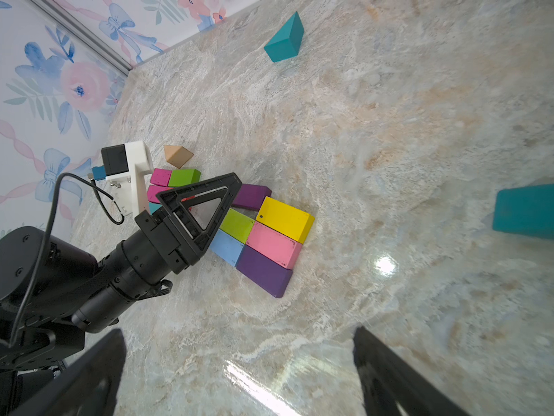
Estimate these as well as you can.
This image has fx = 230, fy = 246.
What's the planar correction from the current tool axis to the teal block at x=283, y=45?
2.1 in right and 5.2 in up
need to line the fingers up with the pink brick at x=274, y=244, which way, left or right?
right
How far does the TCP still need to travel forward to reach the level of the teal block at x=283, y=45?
~12.8 in
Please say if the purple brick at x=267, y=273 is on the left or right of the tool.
right
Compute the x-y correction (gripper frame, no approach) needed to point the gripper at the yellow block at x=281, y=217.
1.6 in right and 1.5 in down
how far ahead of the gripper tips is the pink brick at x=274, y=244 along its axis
~6.0 in
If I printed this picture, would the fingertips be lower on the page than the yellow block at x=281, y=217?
yes
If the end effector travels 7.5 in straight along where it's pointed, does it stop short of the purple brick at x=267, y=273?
no
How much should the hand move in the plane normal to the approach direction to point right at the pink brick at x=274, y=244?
1.3 in right and 2.4 in down
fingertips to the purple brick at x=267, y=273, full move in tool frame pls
1.0 in right, 3.3 in down and 5.3 in forward
